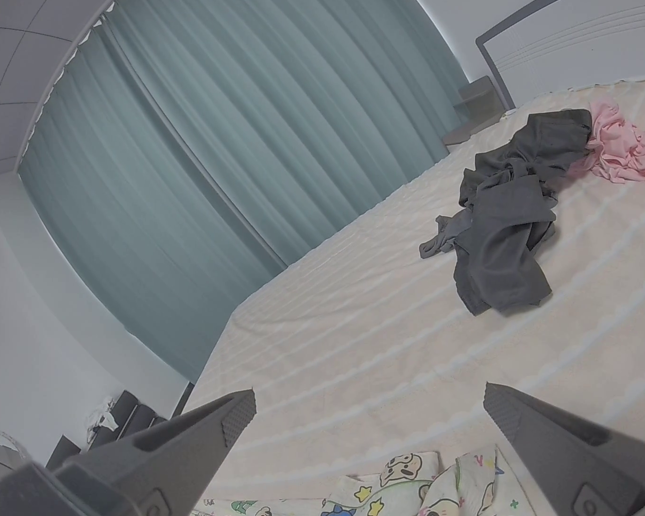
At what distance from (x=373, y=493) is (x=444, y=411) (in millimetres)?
122

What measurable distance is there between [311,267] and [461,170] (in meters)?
0.72

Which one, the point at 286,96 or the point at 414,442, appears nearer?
the point at 414,442

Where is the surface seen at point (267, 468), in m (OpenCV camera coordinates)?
(-0.109, 0.352, 0.333)

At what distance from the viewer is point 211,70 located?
1.24 metres

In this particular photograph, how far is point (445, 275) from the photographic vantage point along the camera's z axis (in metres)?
0.42

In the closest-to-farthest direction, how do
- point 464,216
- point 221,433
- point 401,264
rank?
point 221,433 < point 464,216 < point 401,264

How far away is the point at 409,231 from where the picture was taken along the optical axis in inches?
27.11

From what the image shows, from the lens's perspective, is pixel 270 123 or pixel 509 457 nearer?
pixel 509 457

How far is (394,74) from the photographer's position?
1.24 m

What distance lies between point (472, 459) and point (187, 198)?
5.987 ft

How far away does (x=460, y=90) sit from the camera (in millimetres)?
1251

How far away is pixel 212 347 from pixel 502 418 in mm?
2327

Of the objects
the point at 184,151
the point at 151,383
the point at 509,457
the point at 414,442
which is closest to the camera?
the point at 509,457

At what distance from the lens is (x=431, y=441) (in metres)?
0.21

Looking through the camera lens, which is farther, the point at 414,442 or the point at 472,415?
the point at 414,442

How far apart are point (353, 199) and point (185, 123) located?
1176mm

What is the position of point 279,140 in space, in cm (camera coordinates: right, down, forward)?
(-27.0, -69.5, 139.1)

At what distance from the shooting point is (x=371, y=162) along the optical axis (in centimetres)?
142.8

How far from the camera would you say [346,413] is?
330 mm

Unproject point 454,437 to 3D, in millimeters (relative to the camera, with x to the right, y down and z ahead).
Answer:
(135, 194, 196)

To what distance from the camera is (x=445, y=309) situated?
358 millimetres

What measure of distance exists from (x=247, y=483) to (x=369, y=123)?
162.2cm
